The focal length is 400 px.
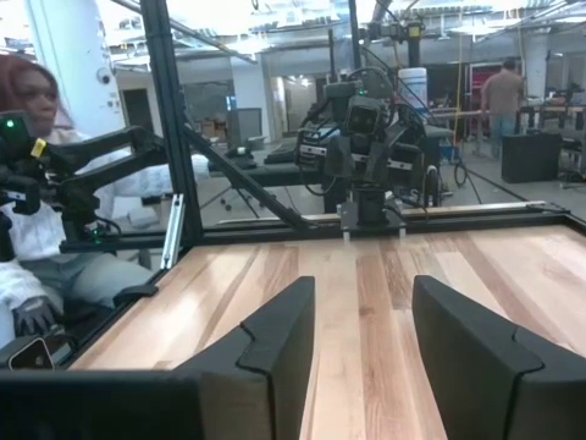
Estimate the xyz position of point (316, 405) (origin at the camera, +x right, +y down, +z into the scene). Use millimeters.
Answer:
(22, 164, 348)

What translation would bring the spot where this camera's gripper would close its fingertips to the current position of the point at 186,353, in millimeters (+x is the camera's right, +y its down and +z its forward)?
(-139, 130, 343)

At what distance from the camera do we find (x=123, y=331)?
513 mm

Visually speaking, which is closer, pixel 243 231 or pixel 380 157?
pixel 380 157

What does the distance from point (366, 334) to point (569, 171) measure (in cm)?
506.8

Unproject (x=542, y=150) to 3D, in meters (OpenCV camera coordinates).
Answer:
(2.973, -0.824, 4.446)

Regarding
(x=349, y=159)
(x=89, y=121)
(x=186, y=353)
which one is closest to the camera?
(x=186, y=353)

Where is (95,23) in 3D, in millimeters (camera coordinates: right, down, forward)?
(-1886, -1885, 3964)

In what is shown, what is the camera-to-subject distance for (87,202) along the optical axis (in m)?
0.843

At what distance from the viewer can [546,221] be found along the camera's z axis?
0.721 m

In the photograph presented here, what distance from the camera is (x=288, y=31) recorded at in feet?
14.683

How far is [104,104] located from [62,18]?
0.789 m

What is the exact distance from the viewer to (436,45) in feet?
14.180

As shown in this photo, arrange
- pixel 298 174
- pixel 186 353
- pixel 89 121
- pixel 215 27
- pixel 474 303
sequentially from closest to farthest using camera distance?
pixel 474 303 < pixel 186 353 < pixel 298 174 < pixel 89 121 < pixel 215 27

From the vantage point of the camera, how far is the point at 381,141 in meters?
0.615

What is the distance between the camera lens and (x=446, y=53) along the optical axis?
4.335 meters

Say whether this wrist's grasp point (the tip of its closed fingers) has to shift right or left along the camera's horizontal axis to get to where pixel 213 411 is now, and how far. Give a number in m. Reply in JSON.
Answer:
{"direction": "left", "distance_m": 0.028}

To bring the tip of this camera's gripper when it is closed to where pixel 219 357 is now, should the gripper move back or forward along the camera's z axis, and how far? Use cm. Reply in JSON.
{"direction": "back", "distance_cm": 4.5}

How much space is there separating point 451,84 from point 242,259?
174.01 inches

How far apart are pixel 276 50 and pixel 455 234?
4.353 m

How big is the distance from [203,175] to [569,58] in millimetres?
5067

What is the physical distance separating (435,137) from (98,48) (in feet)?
12.714

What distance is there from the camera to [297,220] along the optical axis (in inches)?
31.67

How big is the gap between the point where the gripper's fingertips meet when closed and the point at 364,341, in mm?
349

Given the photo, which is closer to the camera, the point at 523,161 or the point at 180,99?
the point at 180,99

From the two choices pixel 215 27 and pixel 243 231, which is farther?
pixel 215 27

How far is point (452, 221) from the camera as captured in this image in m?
0.754
